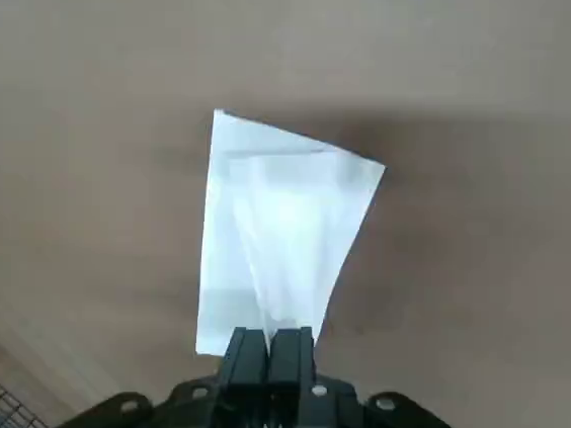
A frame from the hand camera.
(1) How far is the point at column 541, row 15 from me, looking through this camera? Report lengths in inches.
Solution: 5.9 inches
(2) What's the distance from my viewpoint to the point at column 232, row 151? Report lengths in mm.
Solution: 186 millimeters
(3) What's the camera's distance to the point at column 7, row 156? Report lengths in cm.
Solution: 21.5 centimeters
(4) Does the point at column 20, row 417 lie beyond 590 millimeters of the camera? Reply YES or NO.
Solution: NO
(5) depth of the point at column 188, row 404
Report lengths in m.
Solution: 0.095 meters
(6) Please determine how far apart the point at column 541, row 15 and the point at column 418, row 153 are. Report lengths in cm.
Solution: 6.8 centimeters
